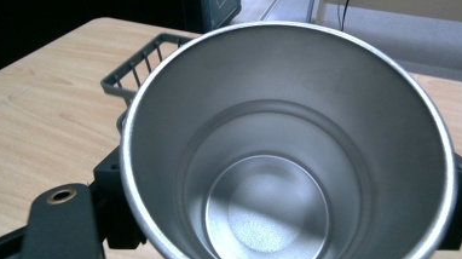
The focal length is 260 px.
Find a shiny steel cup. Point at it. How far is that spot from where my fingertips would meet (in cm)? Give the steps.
Where the fingertips would meet: at (270, 131), depth ≈ 11.2 cm
Shiny steel cup: at (287, 155), depth ≈ 10.9 cm
Ahead = object depth − fingertip depth = 10.9 − 11.2 = -0.3 cm
Right of the fingertips ≈ 0.7 cm
Down from the fingertips ≈ 1.0 cm
Total distance = √(ahead² + right² + down²) = √((-0.3)² + 0.7² + 1.0²) = 1.3 cm
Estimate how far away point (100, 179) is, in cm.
6.6
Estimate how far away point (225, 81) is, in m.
0.084
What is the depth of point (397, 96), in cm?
6.6
